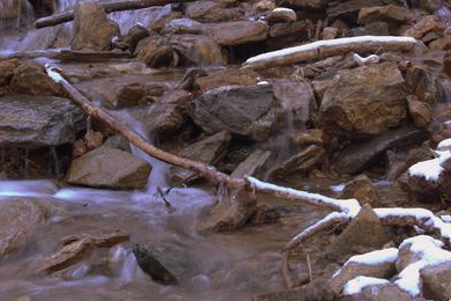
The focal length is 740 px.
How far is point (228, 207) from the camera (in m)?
4.621
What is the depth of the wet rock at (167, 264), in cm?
414.1
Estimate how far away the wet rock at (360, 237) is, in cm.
364.6
